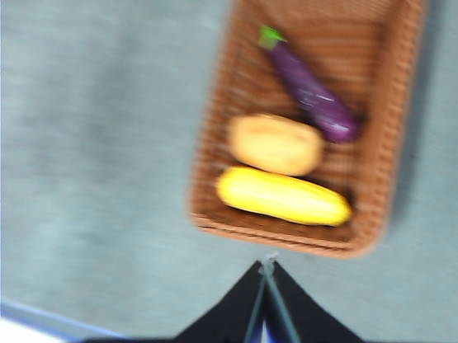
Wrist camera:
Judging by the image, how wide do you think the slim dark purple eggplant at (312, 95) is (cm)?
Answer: 3.0 centimeters
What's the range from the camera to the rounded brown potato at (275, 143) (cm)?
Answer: 36.1 centimeters
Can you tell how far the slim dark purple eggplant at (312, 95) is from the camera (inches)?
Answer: 14.6 inches
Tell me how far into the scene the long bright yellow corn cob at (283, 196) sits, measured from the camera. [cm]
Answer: 37.0 centimeters
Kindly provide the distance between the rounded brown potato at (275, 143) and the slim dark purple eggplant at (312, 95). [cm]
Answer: 6.3 centimeters
